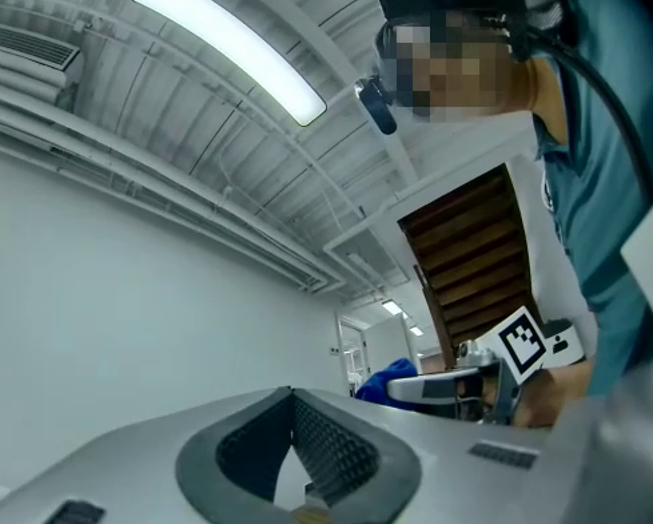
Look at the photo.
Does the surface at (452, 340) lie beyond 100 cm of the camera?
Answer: Yes.
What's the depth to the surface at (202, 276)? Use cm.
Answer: I'd say 137.0 cm.
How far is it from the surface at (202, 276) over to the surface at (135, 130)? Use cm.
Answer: Around 123.7 cm.
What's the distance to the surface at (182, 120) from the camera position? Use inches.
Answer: The surface at (182, 120) sits about 41.4 in away.
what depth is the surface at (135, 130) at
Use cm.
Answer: Close to 94.6 cm.
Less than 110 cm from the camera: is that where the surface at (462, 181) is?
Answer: No.
